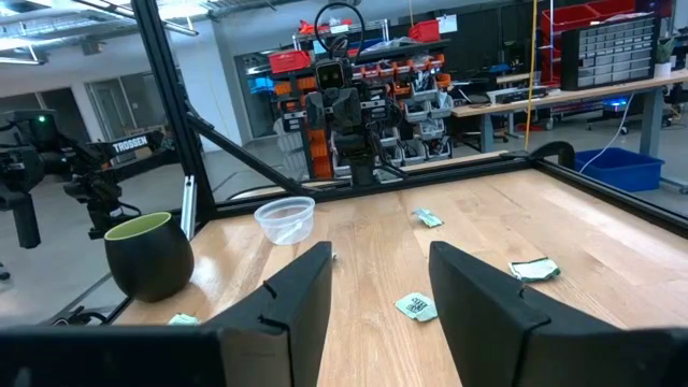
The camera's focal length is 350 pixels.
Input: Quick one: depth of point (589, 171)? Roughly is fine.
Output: 246 cm
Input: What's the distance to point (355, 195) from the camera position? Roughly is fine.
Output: 75 cm
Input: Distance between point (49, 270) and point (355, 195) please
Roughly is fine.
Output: 324 cm
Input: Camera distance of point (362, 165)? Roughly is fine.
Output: 75 cm
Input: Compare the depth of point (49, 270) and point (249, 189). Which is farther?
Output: point (49, 270)
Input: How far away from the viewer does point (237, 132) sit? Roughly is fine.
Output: 523 cm
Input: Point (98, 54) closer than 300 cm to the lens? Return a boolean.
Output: false
